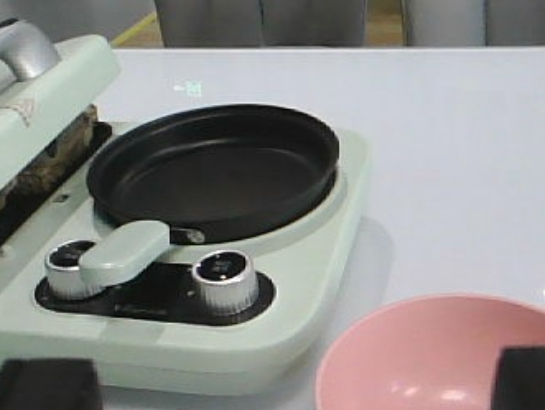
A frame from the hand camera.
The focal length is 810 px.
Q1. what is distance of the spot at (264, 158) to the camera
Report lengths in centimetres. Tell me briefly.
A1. Measured from the camera, the spot at (264, 158) is 56.6 centimetres away.

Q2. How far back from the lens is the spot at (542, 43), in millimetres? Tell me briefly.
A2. The spot at (542, 43) has a depth from the camera of 1276 millimetres.

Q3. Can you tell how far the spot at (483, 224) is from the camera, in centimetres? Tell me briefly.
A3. The distance between the lens and the spot at (483, 224) is 56.6 centimetres.

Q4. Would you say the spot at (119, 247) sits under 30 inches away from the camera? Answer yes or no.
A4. Yes.

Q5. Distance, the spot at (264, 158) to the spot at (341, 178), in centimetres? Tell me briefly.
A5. A string stretched from the spot at (264, 158) to the spot at (341, 178) would measure 7.2 centimetres.

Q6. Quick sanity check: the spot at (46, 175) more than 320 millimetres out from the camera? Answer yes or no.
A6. Yes.

